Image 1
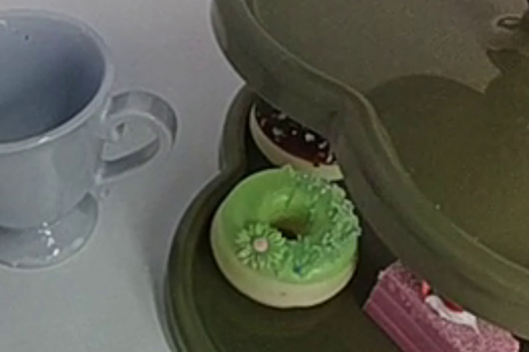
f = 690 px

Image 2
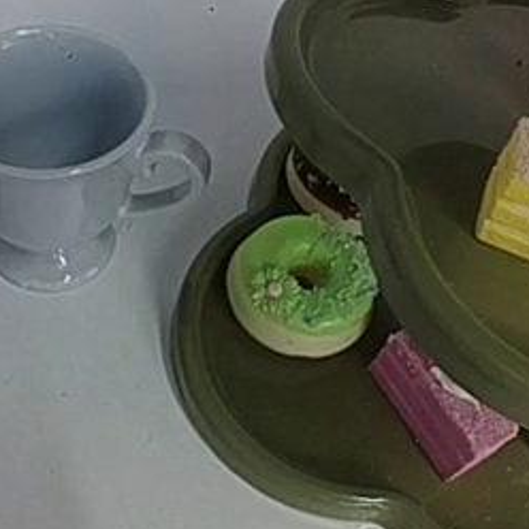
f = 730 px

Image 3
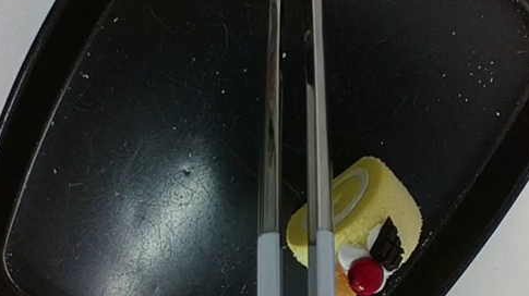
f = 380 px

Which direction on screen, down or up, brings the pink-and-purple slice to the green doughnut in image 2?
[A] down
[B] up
B
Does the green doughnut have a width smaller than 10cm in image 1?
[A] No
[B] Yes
B
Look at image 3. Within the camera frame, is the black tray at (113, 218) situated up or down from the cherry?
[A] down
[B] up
B
